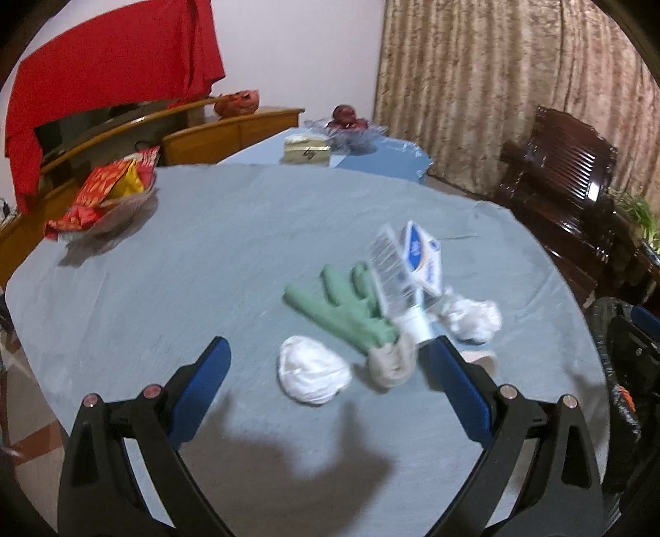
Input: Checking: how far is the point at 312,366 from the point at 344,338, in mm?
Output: Approximately 67 mm.
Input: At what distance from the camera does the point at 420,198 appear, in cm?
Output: Approximately 48.3 cm.
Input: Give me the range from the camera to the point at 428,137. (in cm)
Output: Approximately 197.2 cm.
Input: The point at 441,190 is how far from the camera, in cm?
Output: Approximately 188.0 cm.
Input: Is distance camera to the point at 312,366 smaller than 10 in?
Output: Yes.
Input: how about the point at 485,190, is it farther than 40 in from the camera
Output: Yes.
